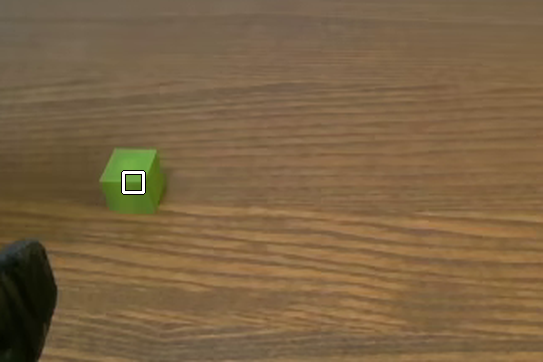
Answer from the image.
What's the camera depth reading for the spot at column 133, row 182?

Approx. 31.4 centimetres

